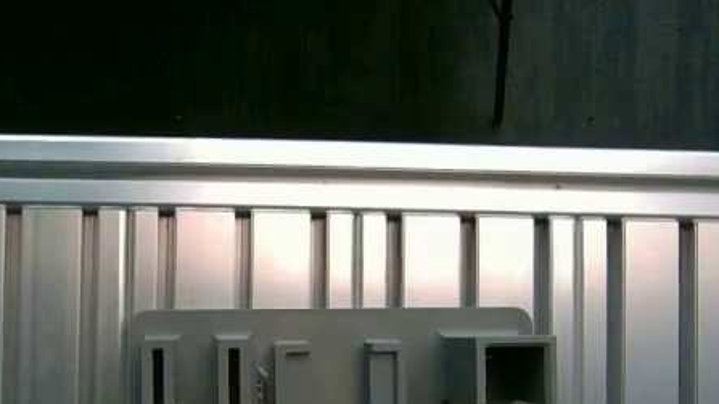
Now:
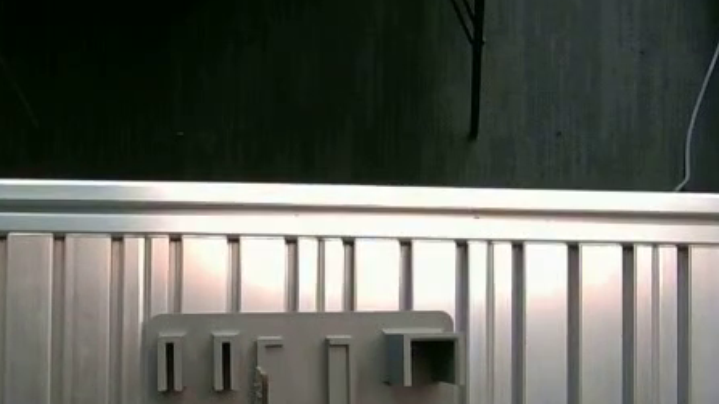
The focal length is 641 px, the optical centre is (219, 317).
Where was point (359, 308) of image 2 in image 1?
[408, 304]
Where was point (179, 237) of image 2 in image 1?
[171, 210]
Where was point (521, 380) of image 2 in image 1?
[620, 399]
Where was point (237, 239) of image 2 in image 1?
[247, 212]
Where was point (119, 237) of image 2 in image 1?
[93, 210]
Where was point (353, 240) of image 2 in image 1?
[399, 215]
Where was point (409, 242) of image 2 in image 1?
[472, 217]
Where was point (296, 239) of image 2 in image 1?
[325, 212]
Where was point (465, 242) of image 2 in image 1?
[546, 217]
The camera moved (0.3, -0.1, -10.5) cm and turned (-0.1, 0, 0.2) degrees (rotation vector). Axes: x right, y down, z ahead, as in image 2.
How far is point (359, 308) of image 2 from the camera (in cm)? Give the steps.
Match in image 1: (408, 304)
Lens distortion: small
Without the rotation = (408, 304) rotated by (0.1, 0, -0.2) degrees = (408, 302)
Shift in x = 408 - 359 = 49 px
Pixels from centre = 408 - 219 = 189 px
Depth = (focal length · move right - pixels from centre · move ahead) / shift = (641 · 0.3 - 189 · (-10.5)) / 49 = (192.3 - (-1984.5)) / 49 = 2176.8 / 49 = 44.4 cm
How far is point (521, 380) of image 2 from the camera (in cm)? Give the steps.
Match in image 1: (620, 399)
Lens distortion: small
Without the rotation = (620, 399) rotated by (0.1, 0, -0.2) degrees = (620, 396)
Shift in x = 620 - 521 = 99 px
Pixels from centre = 620 - 219 = 401 px
Depth = (focal length · move right - pixels from centre · move ahead) / shift = (641 · 0.3 - 401 · (-10.5)) / 99 = (192.3 - (-4210.5)) / 99 = 4402.8 / 99 = 44.5 cm
